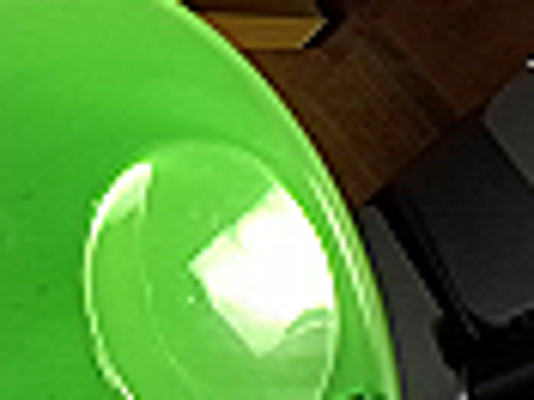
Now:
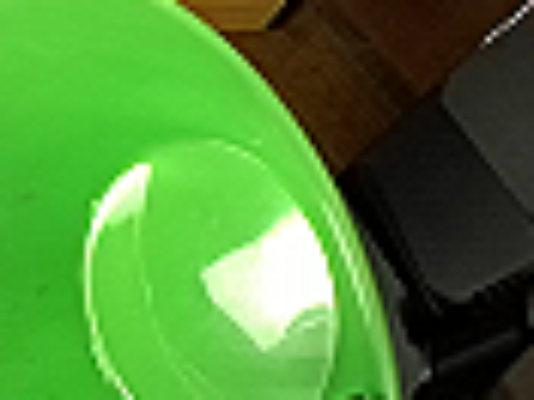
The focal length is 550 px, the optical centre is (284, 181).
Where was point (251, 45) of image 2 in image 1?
[289, 63]
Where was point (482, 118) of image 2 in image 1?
[525, 139]
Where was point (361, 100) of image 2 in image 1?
[397, 119]
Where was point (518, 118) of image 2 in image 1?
out of view
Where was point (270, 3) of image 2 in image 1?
[309, 21]
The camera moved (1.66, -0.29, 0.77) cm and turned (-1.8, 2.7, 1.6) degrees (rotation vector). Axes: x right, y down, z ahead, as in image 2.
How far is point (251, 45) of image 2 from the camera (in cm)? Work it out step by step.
Match in image 1: (289, 63)
Lens distortion: small
Corrected for the turn = (289, 63) rotated by (1.8, -2.7, -1.6) degrees = (259, 45)
Shift in x = 259 - 251 = 8 px, too small to triangulate
Estimated depth ≈ 112.4 cm
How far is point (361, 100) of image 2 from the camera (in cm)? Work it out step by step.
Match in image 1: (397, 119)
Lens distortion: small
Corrected for the turn = (397, 119) rotated by (1.8, -2.7, -1.6) degrees = (369, 99)
Shift in x = 369 - 361 = 8 px, too small to triangulate
Estimated depth ≈ 101.2 cm
